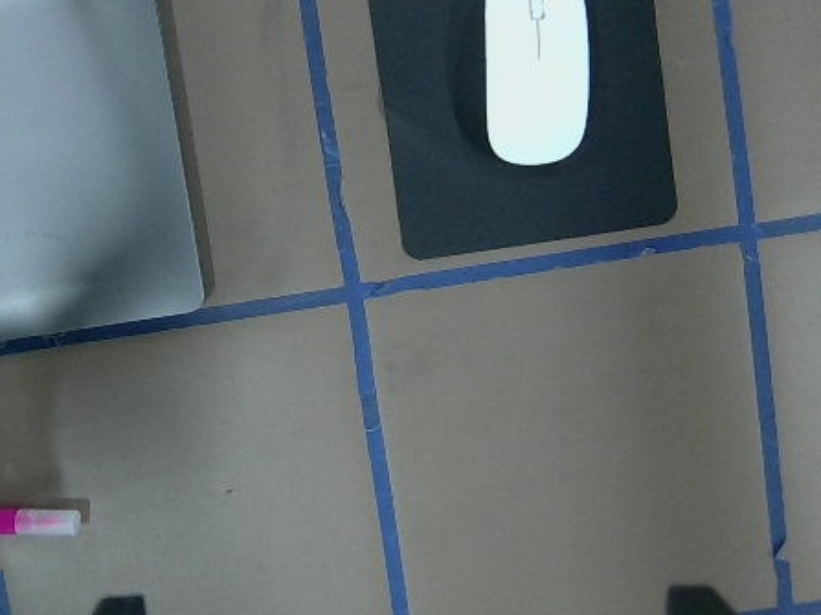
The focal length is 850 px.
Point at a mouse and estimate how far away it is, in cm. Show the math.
Position in the image: (537, 8)
Opposite edges: (485, 64), (588, 64)
Apparent size = 588 - 485 = 103 px
Actual size: about 5.7 cm
Depth = focal length * actual size / apparent size = 850 * 5.7 / 103 = 47.0 cm
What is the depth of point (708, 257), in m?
0.505
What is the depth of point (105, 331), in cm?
50.8
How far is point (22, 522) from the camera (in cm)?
49.5
